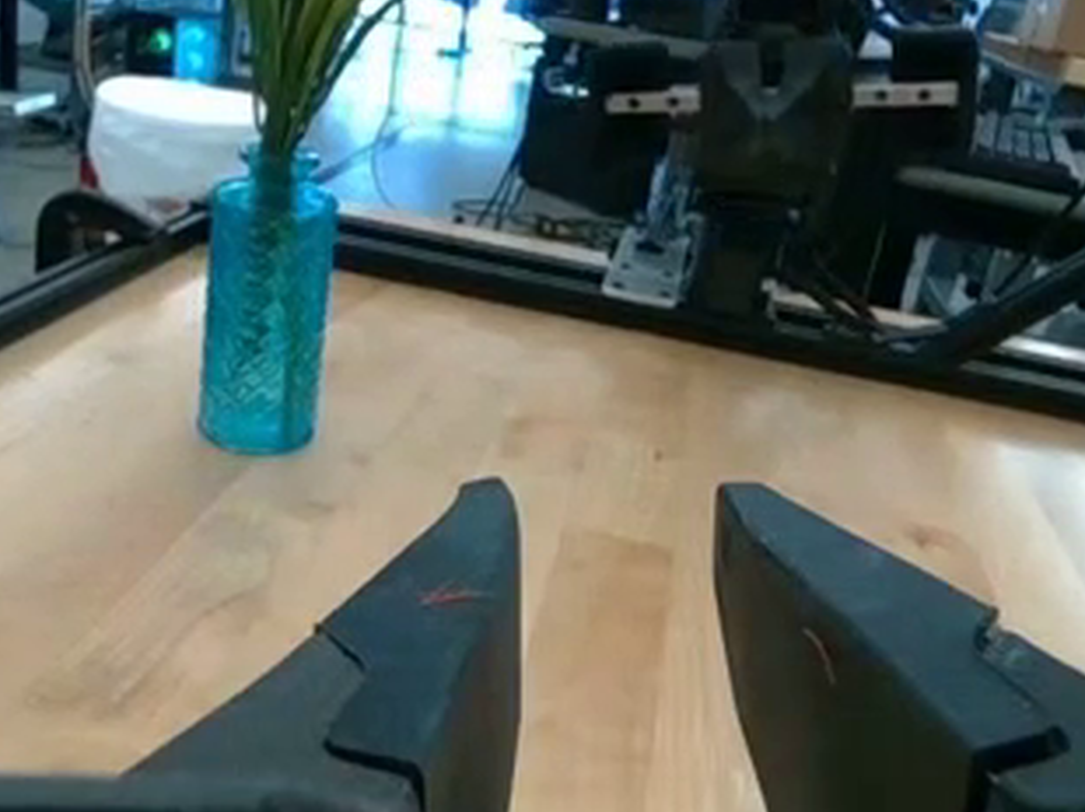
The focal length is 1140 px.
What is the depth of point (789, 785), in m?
0.086
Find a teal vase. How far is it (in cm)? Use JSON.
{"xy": [264, 274], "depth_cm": 49.4}
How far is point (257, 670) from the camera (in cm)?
37.6
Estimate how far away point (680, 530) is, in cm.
51.2
